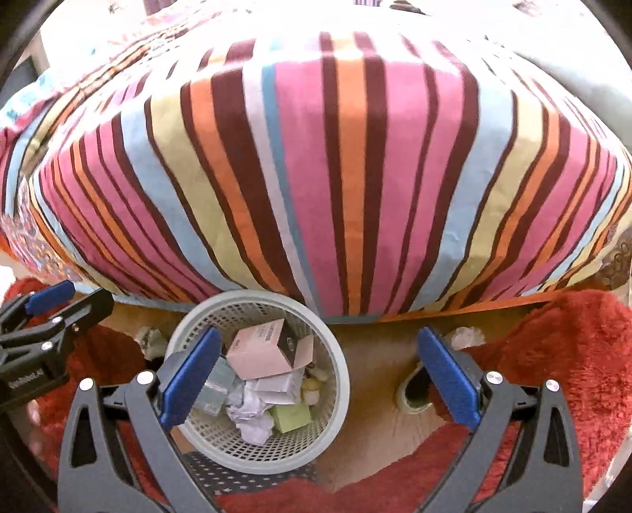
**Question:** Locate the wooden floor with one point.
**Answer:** (375, 367)

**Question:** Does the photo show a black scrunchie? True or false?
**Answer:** False

